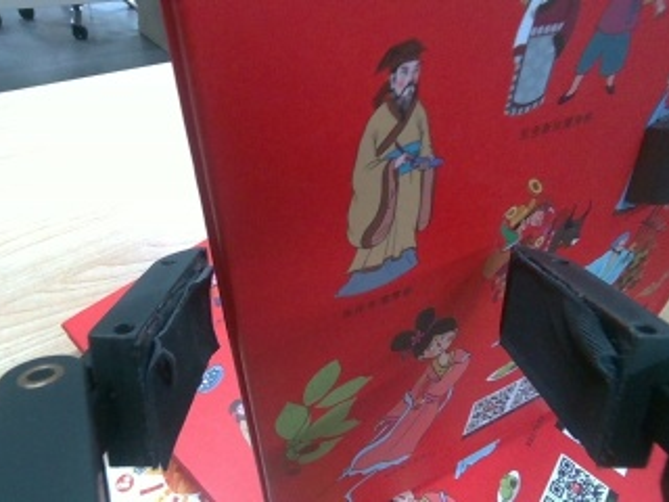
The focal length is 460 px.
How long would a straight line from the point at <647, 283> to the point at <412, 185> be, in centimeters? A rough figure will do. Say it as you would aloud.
Sixteen centimetres.

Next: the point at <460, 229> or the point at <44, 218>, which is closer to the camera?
The point at <460, 229>.

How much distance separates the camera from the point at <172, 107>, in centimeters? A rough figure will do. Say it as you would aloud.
Forty-one centimetres.

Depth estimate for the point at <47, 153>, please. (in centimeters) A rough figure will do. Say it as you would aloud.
Thirty-three centimetres.

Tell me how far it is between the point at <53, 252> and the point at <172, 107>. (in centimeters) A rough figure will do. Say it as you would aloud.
Twenty centimetres.

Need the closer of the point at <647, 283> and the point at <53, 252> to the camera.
The point at <647, 283>.

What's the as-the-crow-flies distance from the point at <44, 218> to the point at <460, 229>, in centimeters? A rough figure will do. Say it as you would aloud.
Twenty-eight centimetres.

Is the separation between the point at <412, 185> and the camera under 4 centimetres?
Nope.

